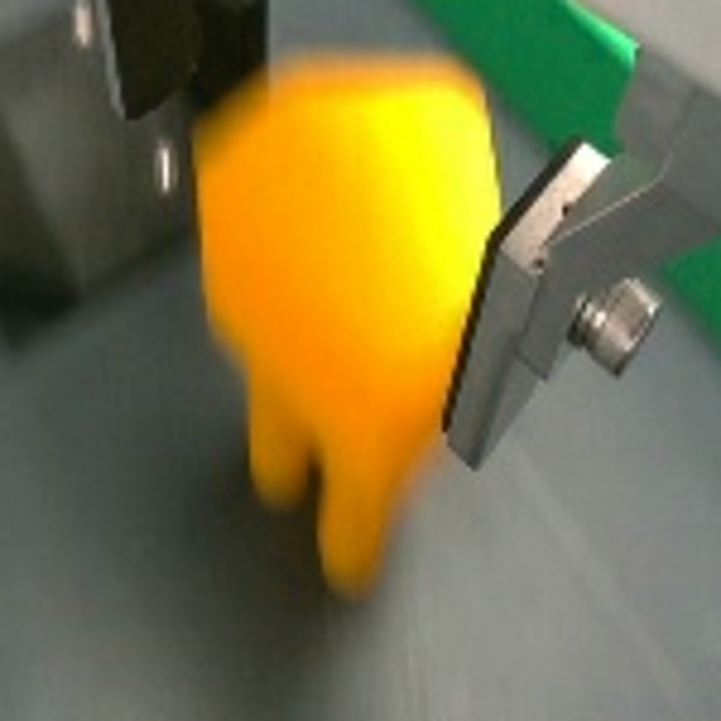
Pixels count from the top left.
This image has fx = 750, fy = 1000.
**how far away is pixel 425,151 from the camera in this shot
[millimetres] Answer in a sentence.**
The camera is separated from pixel 425,151 by 165 mm.

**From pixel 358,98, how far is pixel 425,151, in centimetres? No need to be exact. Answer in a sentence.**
The distance separating pixel 358,98 and pixel 425,151 is roughly 2 cm.

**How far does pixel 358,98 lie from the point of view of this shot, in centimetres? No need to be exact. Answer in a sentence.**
The estimated depth of pixel 358,98 from the camera is 17 cm.

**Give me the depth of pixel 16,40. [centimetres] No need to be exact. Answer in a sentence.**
The distance between the lens and pixel 16,40 is 31 cm.

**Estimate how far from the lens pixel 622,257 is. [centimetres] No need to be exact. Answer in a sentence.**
In this image, the depth of pixel 622,257 is roughly 11 cm.

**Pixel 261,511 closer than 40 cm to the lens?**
yes

